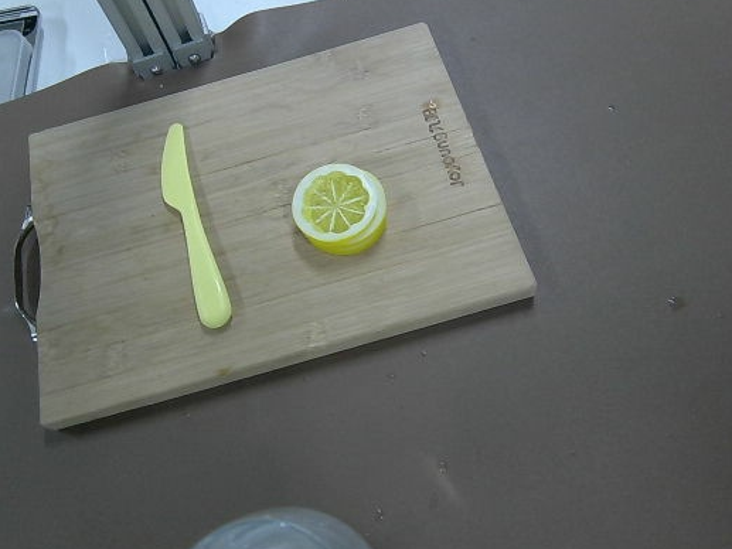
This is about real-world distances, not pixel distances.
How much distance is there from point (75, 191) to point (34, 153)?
5.6 cm

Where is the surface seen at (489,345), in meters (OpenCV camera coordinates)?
(0.078, 0.045, 0.422)

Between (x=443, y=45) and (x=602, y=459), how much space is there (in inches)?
12.98

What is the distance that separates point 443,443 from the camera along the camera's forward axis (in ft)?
1.312

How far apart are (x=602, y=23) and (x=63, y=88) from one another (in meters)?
0.447

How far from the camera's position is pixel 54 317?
443mm

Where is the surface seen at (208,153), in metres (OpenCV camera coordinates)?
(-0.118, -0.091, 0.485)

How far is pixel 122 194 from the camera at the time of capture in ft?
1.568

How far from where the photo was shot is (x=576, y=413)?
1.313ft

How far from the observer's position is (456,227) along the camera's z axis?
441 mm

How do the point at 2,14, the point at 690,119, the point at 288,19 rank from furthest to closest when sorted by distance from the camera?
1. the point at 2,14
2. the point at 288,19
3. the point at 690,119

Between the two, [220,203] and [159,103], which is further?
[159,103]

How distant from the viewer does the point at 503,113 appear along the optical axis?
49.3cm

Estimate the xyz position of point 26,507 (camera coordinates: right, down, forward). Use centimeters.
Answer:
(-21.5, 14.7, 40.8)

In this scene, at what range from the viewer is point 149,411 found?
0.426m

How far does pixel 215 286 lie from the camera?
430 millimetres

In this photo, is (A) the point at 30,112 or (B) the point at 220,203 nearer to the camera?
(B) the point at 220,203

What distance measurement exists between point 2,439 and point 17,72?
0.409 meters

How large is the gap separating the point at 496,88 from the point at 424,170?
0.101 meters

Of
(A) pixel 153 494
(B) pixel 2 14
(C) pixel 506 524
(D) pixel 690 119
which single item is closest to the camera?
(C) pixel 506 524

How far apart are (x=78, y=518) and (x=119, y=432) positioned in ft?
0.183

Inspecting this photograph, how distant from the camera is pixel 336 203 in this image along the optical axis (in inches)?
17.08

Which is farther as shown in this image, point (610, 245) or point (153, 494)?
point (610, 245)
